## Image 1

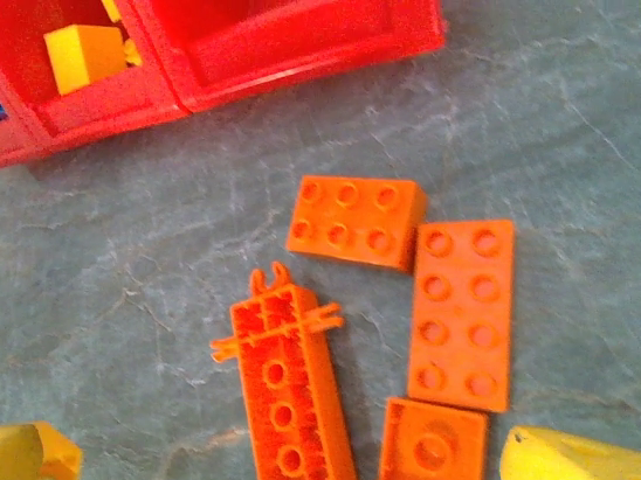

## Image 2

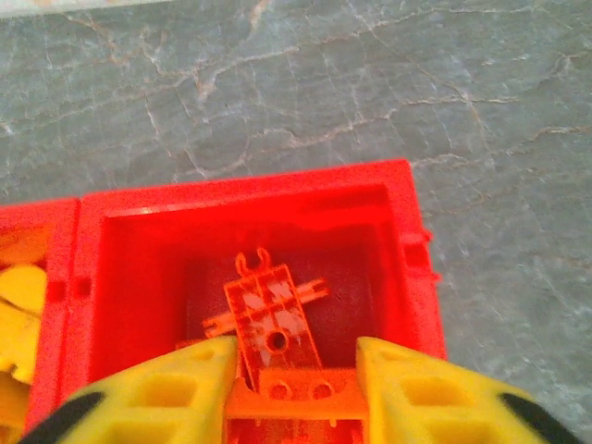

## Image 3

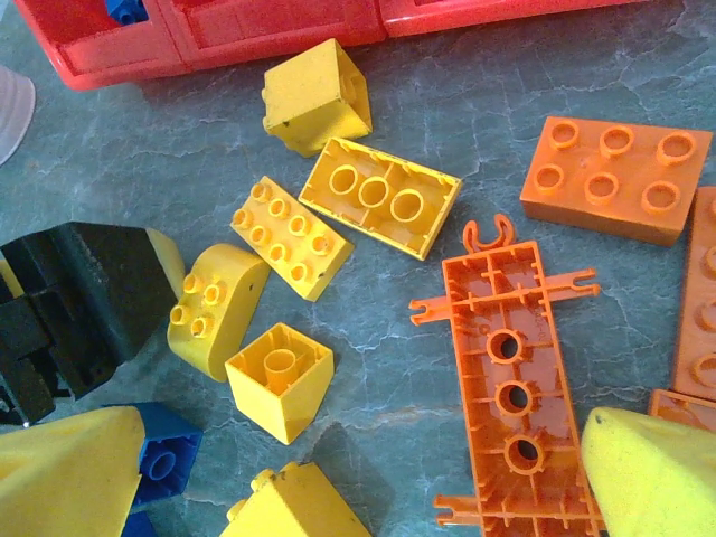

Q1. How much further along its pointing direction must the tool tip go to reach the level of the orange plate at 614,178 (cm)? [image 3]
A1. Approximately 6.3 centimeters

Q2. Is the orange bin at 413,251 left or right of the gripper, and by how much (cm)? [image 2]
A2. Right by 3.6 centimeters

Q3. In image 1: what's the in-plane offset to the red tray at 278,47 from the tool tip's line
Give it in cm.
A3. Right by 0.3 centimeters / up by 7.5 centimeters

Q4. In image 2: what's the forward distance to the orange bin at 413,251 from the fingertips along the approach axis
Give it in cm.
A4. Approximately 3.2 centimeters

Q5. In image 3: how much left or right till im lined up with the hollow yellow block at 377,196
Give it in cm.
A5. Right by 0.6 centimeters

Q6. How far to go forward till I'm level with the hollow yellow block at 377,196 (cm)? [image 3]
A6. Approximately 10.4 centimeters

